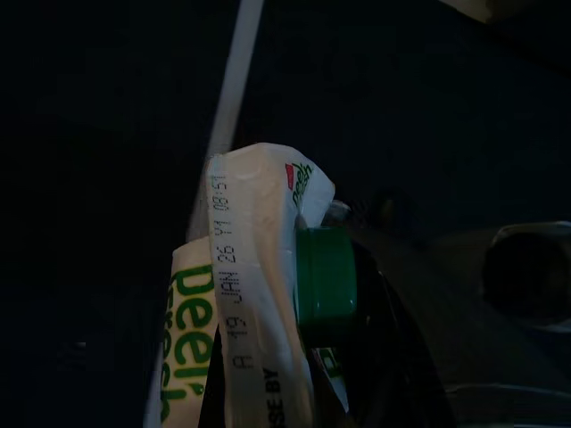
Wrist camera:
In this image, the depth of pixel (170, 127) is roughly 55.9 centimetres.
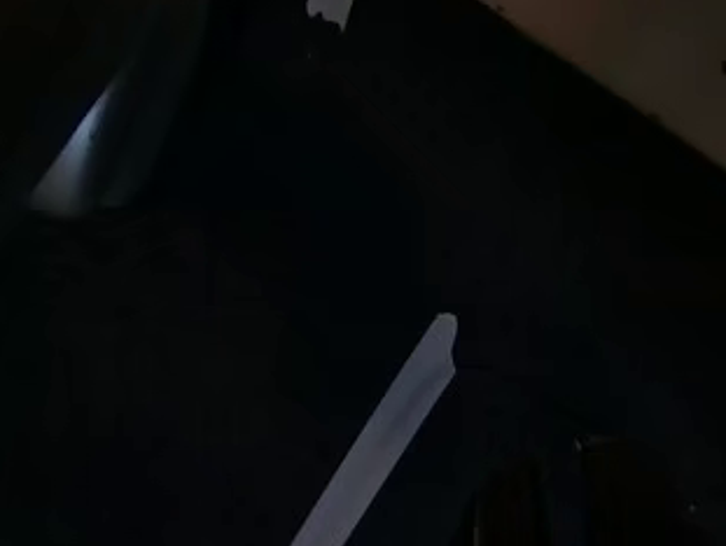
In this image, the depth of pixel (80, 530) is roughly 69.0 centimetres.
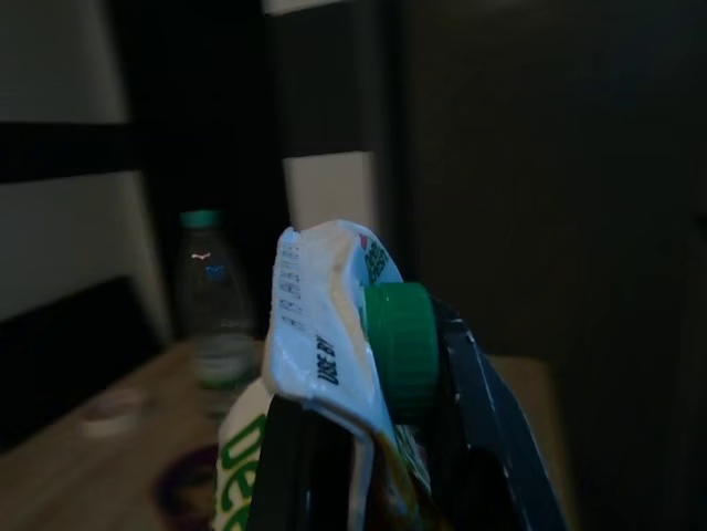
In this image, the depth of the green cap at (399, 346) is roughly 7.6 centimetres.
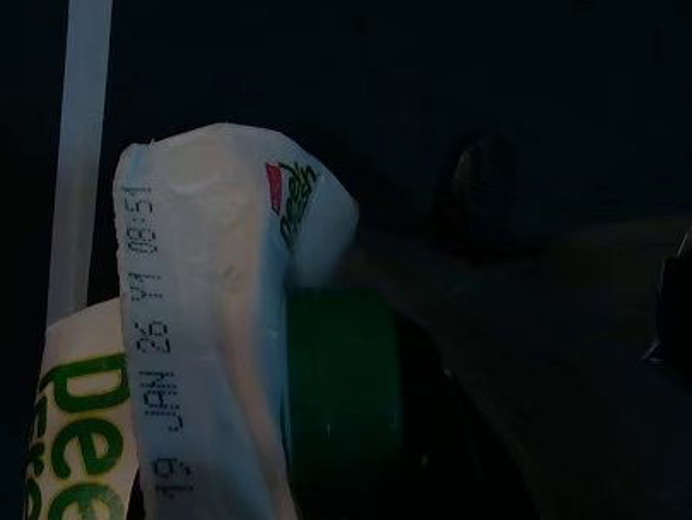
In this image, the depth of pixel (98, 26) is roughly 52.3 centimetres.
